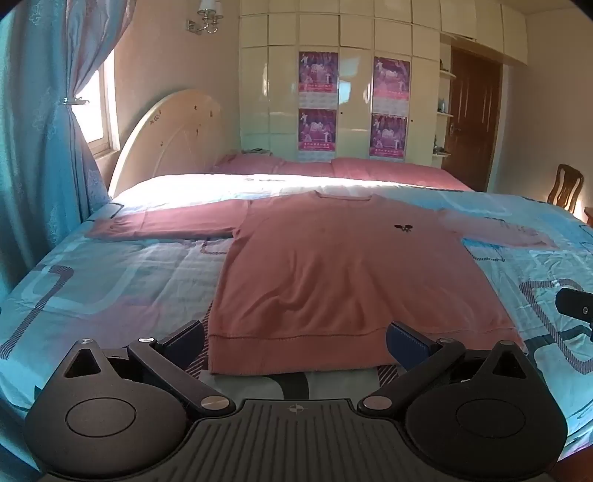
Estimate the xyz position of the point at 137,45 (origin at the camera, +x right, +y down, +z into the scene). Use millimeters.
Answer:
(-759, -1025, 861)

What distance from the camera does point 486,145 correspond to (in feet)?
9.72

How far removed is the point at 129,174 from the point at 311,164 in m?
1.53

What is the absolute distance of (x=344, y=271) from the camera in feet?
1.60

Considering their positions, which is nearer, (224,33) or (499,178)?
(224,33)

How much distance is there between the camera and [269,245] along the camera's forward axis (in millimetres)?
558

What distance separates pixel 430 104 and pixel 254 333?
10.185ft

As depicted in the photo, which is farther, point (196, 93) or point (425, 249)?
point (196, 93)

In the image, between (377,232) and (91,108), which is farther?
(91,108)

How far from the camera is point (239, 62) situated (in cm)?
220.5

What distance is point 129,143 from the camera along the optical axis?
0.97m

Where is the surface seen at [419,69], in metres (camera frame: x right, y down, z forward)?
(1.255, -1.990, 2.206)

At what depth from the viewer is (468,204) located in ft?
2.59

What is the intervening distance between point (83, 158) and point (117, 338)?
650 millimetres

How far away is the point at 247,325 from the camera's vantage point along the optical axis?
0.37m

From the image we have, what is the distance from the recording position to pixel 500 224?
0.68 m

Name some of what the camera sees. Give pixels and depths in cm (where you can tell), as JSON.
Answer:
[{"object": "pink quilt", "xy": [370, 168], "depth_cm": 191.8}, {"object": "pink long-sleeved sweater", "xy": [325, 267], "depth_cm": 49.5}, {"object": "blue patterned bedspread", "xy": [110, 282], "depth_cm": 43.7}, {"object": "blue curtain", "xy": [41, 147]}, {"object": "cream headboard", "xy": [167, 129], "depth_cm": 122.5}, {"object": "cream wardrobe", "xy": [353, 92], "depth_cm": 240.6}]

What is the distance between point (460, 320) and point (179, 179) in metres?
0.95
